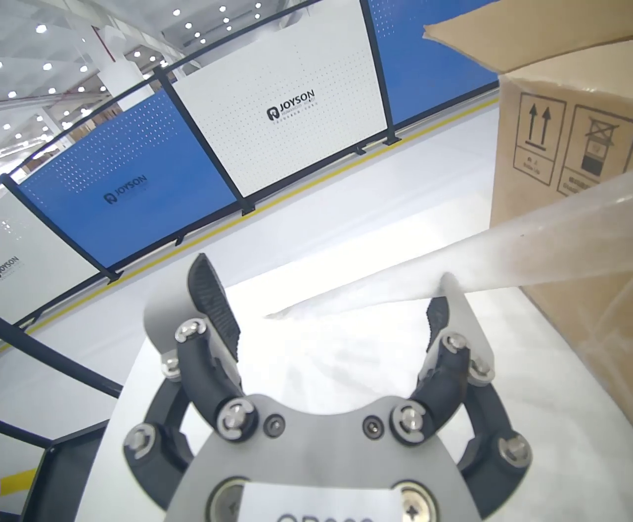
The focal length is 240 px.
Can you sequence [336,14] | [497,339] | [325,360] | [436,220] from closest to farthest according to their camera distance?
1. [497,339]
2. [325,360]
3. [436,220]
4. [336,14]

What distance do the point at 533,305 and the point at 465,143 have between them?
1878 mm

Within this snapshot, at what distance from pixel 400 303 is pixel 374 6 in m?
2.302

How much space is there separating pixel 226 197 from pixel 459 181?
69.50 inches

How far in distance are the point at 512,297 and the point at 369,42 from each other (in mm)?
2247

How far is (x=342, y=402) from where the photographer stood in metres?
0.191

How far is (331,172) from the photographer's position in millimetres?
2098

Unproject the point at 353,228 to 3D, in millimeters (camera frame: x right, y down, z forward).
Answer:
(180, -186, 1359)

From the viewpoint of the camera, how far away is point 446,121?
2.015m

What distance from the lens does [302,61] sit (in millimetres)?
1675

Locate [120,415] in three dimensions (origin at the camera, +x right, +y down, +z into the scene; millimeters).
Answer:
(-237, 182, 259)

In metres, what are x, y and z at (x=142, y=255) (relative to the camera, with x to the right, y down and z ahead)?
(-1.652, -0.053, 2.102)

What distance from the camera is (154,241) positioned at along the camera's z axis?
206.0cm

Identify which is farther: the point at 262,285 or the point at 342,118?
the point at 342,118

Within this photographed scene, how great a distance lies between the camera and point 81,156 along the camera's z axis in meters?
1.584

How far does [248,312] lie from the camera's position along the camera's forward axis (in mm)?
303

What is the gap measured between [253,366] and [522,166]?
0.284 m

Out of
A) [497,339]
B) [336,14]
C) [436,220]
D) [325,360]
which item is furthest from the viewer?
[336,14]

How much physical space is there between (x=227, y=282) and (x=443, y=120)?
224.2 centimetres

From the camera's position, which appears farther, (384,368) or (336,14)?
(336,14)

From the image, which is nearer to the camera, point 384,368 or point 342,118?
point 384,368

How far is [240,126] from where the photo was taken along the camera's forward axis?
5.957 ft

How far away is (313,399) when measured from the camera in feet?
0.658
